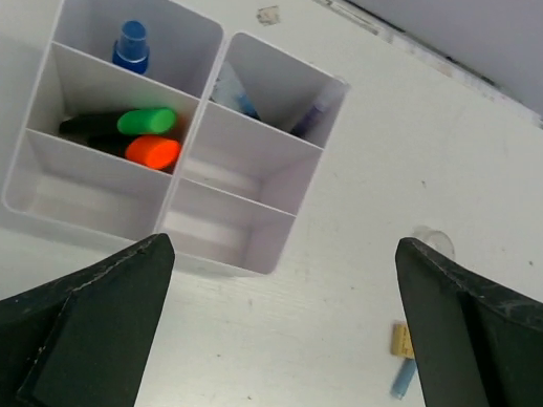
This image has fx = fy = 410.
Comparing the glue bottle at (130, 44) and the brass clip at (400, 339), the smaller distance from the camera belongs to the glue bottle.
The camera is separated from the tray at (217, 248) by 15 in.
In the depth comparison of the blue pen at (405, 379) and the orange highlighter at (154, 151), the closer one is the orange highlighter.
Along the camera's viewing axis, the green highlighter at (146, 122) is 11 in out.
